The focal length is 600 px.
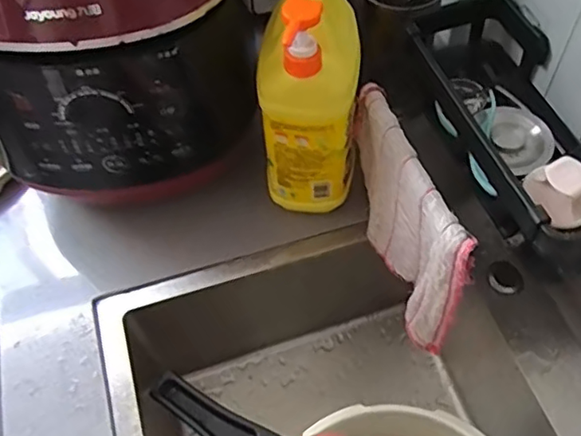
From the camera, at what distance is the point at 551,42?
55.7 cm

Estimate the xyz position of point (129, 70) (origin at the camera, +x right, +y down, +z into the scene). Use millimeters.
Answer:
(-132, -122, 504)

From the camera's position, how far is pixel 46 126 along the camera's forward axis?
1.795 feet

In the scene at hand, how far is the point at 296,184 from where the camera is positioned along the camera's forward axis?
2.014 feet

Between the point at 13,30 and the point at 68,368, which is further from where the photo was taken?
the point at 68,368

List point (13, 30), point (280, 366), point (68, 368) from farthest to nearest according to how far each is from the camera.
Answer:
point (280, 366), point (68, 368), point (13, 30)

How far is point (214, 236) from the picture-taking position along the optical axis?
2.321 ft

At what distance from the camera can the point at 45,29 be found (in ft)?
1.55

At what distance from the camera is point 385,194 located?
1.862 feet

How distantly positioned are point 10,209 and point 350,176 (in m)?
0.39

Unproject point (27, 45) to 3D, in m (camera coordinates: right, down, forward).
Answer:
(-0.201, -0.133, 0.477)

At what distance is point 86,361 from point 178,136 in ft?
0.77

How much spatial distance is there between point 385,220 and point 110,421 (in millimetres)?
319

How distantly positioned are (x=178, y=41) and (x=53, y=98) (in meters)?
0.12

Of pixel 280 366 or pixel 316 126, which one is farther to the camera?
pixel 280 366

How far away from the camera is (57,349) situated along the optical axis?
23.95 inches

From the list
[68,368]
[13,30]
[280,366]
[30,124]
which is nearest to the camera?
[13,30]

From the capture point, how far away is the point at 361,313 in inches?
31.18

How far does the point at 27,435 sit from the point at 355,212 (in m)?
0.39

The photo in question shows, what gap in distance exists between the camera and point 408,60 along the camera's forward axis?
0.69 meters

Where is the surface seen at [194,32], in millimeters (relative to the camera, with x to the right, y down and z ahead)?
(-79, -155, 506)

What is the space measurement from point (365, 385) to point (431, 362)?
0.09 meters
